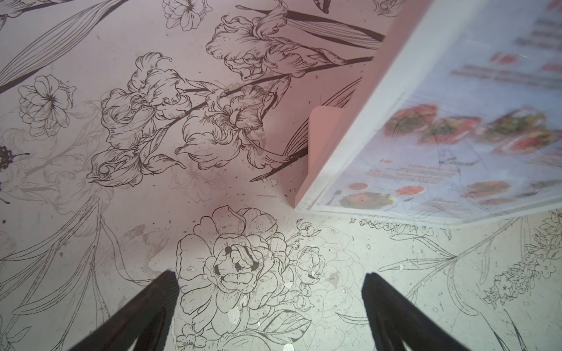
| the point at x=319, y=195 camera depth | 15.2 cm |
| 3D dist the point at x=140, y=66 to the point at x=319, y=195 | 22.6 cm |
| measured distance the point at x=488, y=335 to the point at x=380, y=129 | 25.5 cm |
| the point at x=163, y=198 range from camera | 19.2 cm |
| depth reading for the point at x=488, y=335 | 18.7 cm |
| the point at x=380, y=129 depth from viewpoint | 7.8 cm |
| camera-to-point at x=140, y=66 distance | 21.4 cm |
